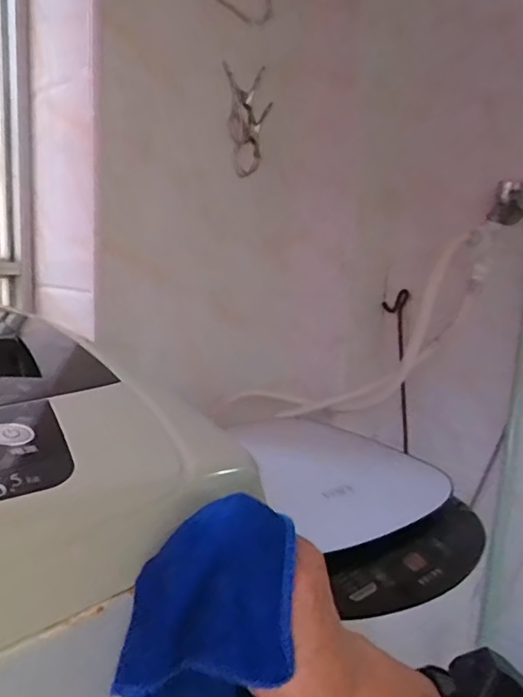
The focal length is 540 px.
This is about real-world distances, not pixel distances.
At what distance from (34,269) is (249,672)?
775 millimetres

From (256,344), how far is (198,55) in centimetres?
49.7

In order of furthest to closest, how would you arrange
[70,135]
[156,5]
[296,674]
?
[70,135] > [156,5] > [296,674]

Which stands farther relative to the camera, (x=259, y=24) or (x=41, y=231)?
(x=41, y=231)

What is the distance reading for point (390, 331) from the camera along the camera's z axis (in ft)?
3.44

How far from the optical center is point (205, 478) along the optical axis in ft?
1.04

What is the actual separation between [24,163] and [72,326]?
0.907 ft

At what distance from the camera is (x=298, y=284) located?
100.7cm

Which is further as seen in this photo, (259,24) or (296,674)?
(259,24)

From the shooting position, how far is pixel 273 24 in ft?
2.85

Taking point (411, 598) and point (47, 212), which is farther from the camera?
point (47, 212)

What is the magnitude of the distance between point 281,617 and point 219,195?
2.586 ft

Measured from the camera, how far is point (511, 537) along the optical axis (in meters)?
0.93

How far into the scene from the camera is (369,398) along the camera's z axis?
1007 mm

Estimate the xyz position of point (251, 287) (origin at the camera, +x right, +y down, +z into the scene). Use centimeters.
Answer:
(-1.9, -11.4, 100.9)

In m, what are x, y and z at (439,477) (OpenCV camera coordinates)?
(0.235, 0.169, 0.706)

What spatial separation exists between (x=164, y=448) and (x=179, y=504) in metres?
0.04

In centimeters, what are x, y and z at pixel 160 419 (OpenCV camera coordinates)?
(-6.9, 4.9, 36.7)

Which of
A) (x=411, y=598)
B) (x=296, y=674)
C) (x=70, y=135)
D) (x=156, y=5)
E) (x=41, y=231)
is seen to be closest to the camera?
(x=296, y=674)

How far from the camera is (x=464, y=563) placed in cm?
57.7

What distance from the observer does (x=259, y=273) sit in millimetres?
1003

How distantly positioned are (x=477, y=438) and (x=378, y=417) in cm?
20.5

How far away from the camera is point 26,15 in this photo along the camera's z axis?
2.657ft
